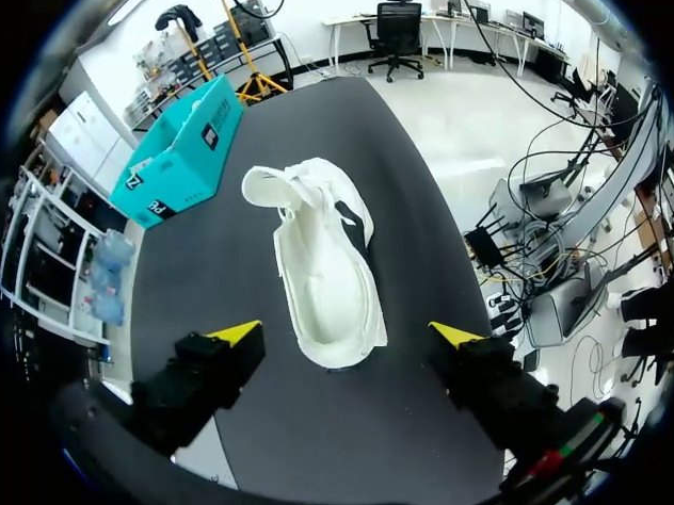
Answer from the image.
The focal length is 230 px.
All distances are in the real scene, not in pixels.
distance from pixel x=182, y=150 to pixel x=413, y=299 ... 457 mm
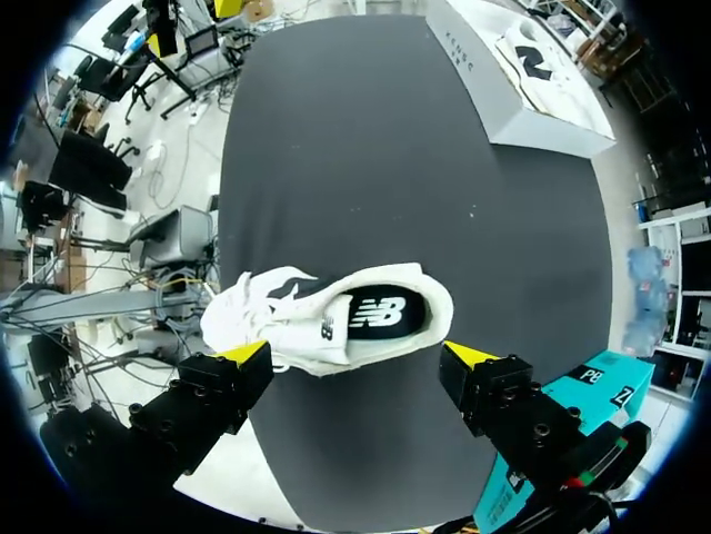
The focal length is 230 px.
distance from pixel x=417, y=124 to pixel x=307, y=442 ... 499 mm
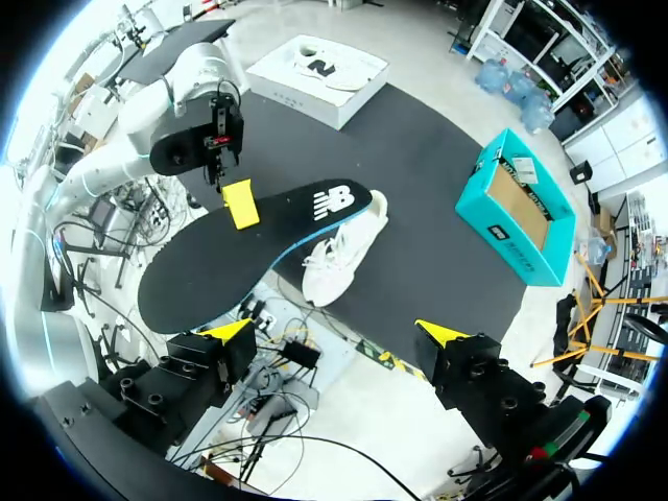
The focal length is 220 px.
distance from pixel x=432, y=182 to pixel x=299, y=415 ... 1162 mm
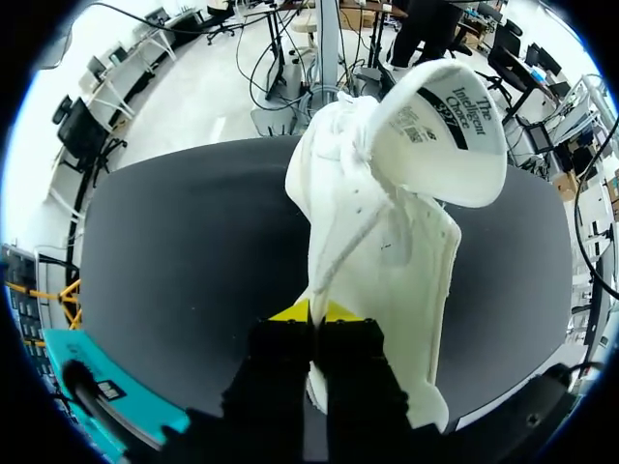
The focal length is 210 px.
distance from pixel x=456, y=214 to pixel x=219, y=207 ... 296 mm
